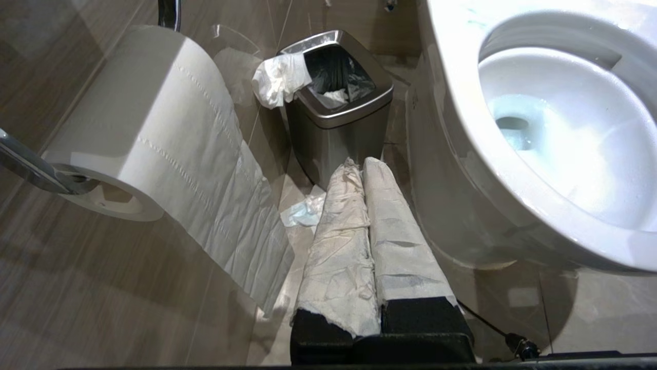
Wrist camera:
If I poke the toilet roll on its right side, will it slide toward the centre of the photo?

no

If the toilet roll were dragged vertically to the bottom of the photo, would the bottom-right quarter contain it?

no

